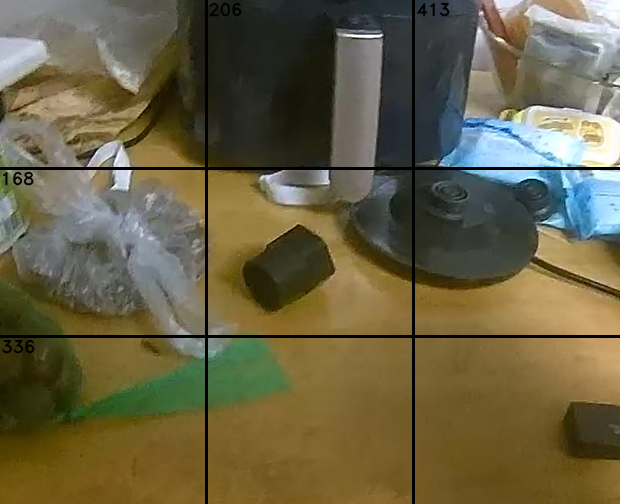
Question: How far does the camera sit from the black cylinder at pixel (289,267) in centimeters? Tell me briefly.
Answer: 38.9 cm, roughly.

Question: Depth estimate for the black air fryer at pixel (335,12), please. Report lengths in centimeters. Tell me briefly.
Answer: 43.2 cm, roughly.

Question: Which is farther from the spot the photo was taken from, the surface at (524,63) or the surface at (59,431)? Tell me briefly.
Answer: It would be the surface at (524,63).

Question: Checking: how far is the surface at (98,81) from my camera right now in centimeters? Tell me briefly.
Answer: Approximately 58.9 cm.

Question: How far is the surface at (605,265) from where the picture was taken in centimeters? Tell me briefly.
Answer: It's 46.7 cm away.

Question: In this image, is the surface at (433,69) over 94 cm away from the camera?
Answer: No

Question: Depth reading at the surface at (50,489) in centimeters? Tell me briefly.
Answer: About 29.5 cm from the camera.

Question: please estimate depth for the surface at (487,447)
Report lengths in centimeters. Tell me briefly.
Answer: Maybe 33.2 cm.

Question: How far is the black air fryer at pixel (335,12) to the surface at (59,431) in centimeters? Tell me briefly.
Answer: Looks like 32.3 cm.

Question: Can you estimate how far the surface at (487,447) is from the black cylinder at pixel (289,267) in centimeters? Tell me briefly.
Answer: About 15.5 cm apart.

